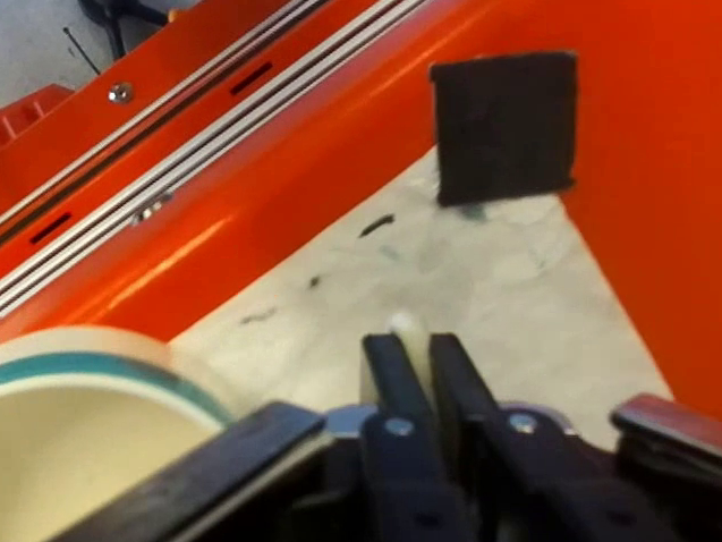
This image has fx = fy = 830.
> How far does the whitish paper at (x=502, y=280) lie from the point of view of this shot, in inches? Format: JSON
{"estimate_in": 11.9}
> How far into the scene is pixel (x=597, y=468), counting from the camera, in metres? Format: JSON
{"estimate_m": 0.117}
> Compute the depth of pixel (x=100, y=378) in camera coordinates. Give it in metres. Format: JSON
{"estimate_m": 0.222}
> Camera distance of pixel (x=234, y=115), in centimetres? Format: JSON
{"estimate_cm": 54.0}
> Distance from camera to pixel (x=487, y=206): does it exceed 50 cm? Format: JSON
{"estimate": false}
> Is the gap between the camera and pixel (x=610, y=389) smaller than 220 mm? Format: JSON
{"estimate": false}
